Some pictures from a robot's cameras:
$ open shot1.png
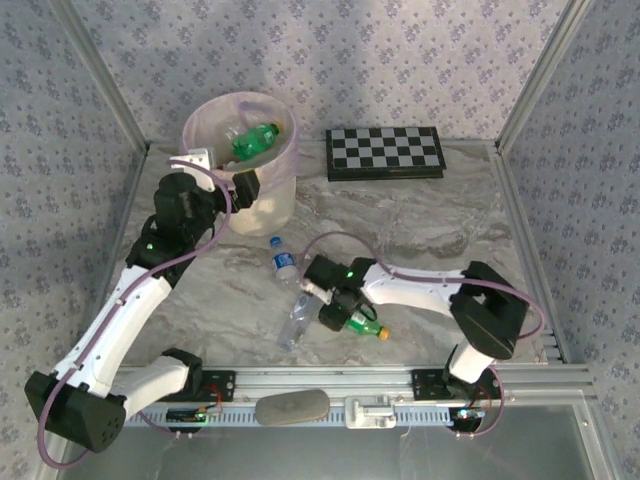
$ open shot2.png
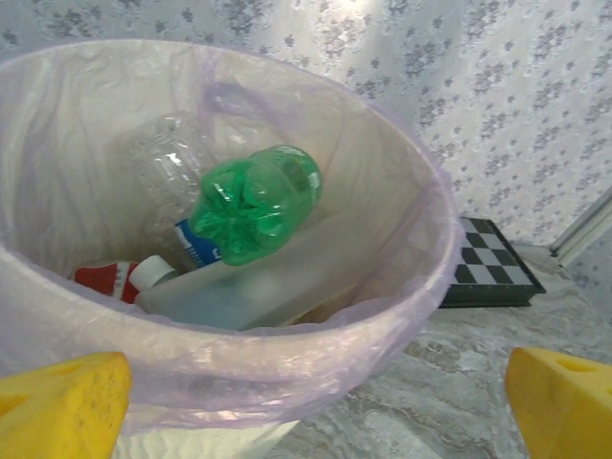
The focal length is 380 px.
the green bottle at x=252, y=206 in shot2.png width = 61 millimeters.
